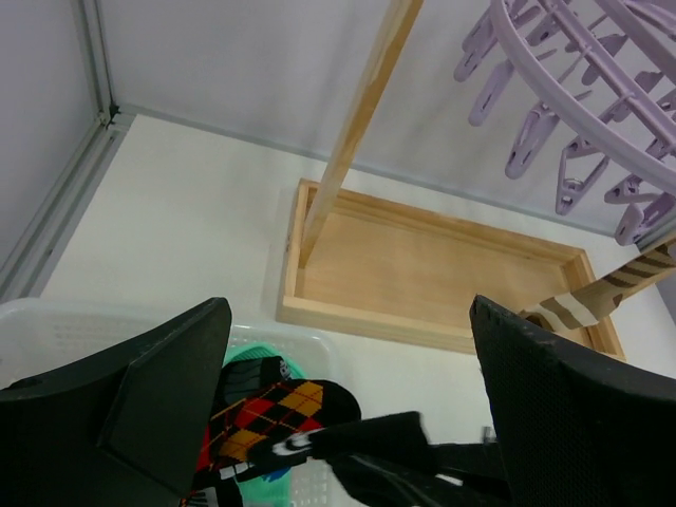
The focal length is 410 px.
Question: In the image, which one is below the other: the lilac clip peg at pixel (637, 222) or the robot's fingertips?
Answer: The robot's fingertips

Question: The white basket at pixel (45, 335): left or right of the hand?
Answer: Left

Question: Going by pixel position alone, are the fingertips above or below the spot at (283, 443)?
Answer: Above

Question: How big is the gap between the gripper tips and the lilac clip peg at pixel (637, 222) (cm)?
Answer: 33.7 centimetres

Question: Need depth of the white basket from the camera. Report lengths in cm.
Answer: 41.1 centimetres

